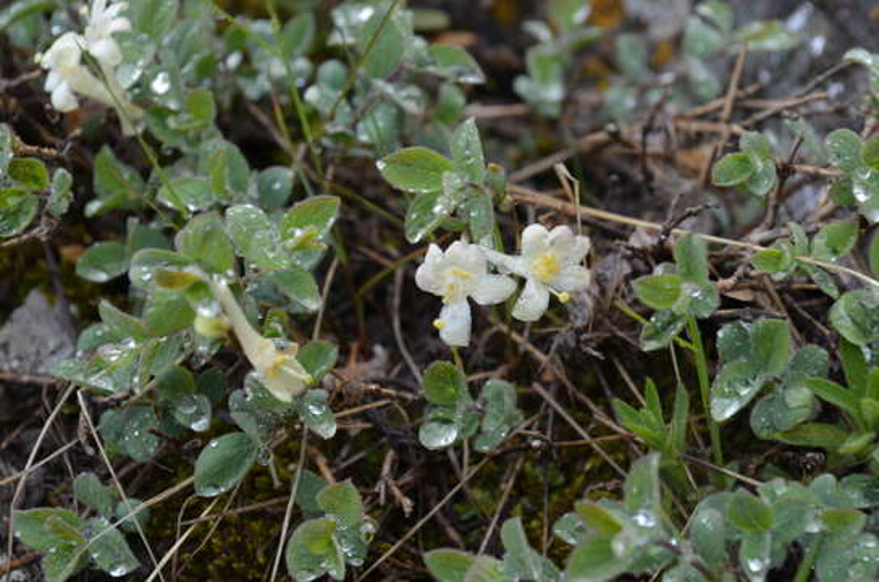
depth reading for the pair of white flowers seen at (495, 288) (cm): 25.1
distance camera to the tubular flower seen at (264, 351) (cm): 24.0
range the thin stem seen at (705, 388) to the leaf with water droplet seen at (223, 463) (cm): 8.9
nearer item, pixel (154, 92) vs the thin stem seen at (705, 388): thin stem seen at (705, 388)
the leaf with water droplet seen at (223, 463) depth (from camera) (cm): 25.9
the flower petal seen at (430, 272) distance to camera (cm): 25.1
Distance (the green leaf seen at (416, 168), the flower petal seen at (430, 272)) (cm): 2.5
